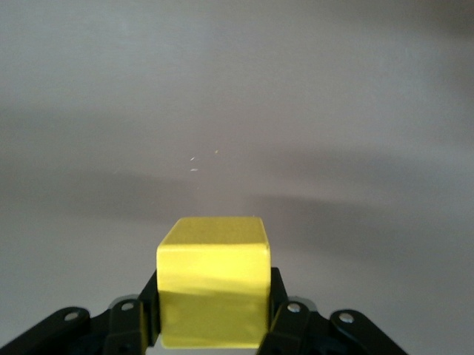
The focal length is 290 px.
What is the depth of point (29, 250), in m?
0.36
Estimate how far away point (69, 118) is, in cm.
30.6
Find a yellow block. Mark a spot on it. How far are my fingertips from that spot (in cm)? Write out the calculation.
Where the fingertips would meet: pixel (220, 282), depth ≈ 16.4 cm
Yellow block: pixel (212, 259), depth ≈ 12.3 cm
Ahead = object depth - fingertip depth = 12.3 - 16.4 = -4.1 cm
Right of the fingertips ≈ 0.0 cm
Down from the fingertips ≈ -2.5 cm
Total distance = √(ahead² + right² + down²) = √((-4.1)² + 0.0² + (-2.5)²) = 4.8 cm
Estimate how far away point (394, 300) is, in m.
0.35
